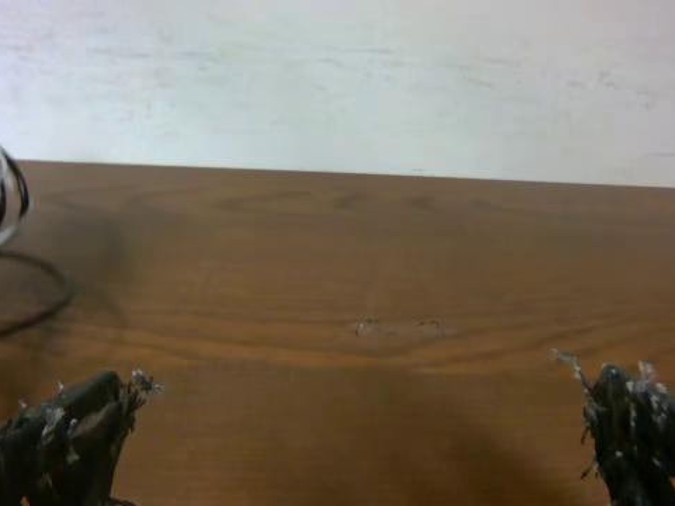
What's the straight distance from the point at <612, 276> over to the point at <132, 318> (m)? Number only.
0.432
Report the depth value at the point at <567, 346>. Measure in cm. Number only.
34.7
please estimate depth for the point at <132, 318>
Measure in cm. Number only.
36.4
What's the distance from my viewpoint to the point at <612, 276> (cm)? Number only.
42.8
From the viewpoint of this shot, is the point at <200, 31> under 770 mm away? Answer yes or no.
yes
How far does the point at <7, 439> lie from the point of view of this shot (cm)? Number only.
6.9
